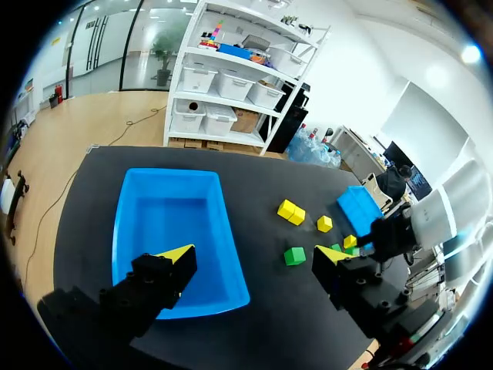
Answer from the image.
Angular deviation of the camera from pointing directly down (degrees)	49
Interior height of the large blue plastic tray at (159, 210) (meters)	0.068
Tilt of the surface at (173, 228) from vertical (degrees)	89
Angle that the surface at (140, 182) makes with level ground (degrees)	89
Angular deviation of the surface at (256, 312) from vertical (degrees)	90
